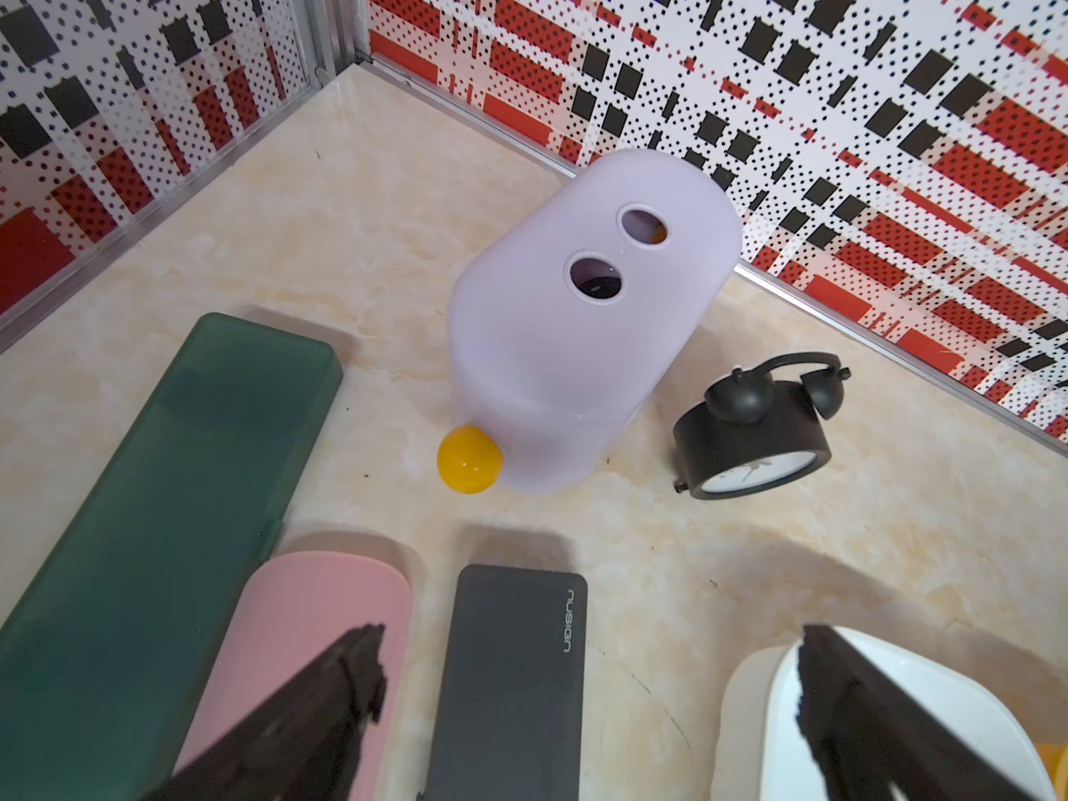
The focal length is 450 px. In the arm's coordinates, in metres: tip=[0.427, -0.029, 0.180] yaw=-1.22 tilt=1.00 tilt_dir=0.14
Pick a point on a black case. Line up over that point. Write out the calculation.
Black case: at (514, 693)
Going straight down, the gripper lands at: (493, 653)
Offset right in the picture ~ 0.011 m
Offset up in the picture ~ -0.016 m
Picture right, in the arm's axes = (cos(yaw), sin(yaw)) = (cos(-1.22), sin(-1.22)) = (0.344, -0.939)
Picture up, in the arm's axes = (-sin(yaw), cos(yaw)) = (0.939, 0.344)
Move = offset right * picture right + offset up * picture up = 0.011 * (0.344, -0.939) + (-0.016) * (0.939, 0.344) = (-0.011, -0.016) m
New position = tip + move = (0.427, -0.029) + (-0.011, -0.016) = (0.416, -0.045) m
Distance to move = sqrt((-0.011)**2 + (-0.016)**2) = 0.019 m
Lined up before moving (within 0.02 m)? 0.019 < 0.02, so yes
